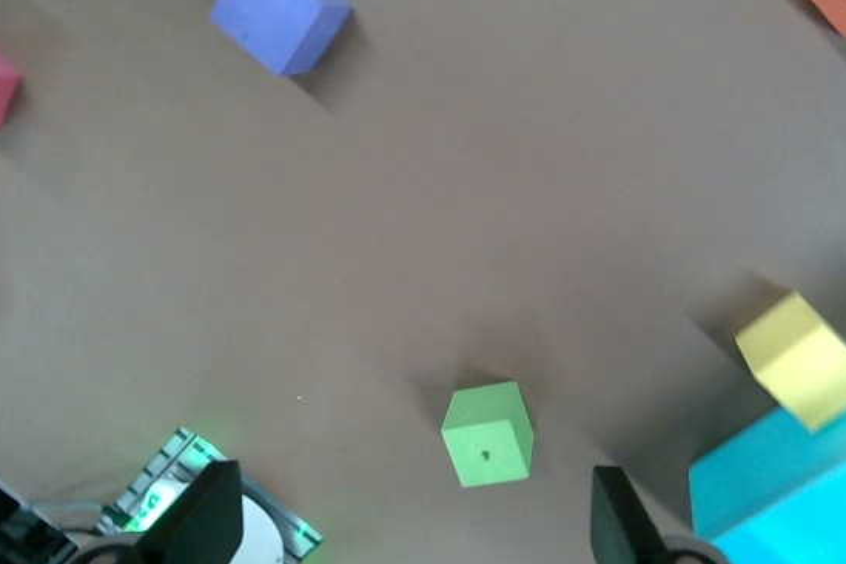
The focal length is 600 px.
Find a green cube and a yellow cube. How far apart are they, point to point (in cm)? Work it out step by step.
Green cube: pixel (487, 433), depth ≈ 49.0 cm
Yellow cube: pixel (806, 359), depth ≈ 42.0 cm
Offset in the image plane ≈ 23.5 cm
Depth offset = 49.0 - 42.0 = 7.0 cm
Distance = √(offset in the image plane² + depth offset²) = √(23.5² + 7.0²) = 24.5 cm
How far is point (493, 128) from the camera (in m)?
0.461
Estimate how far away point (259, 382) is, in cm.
58.9
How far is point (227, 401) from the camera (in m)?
0.603
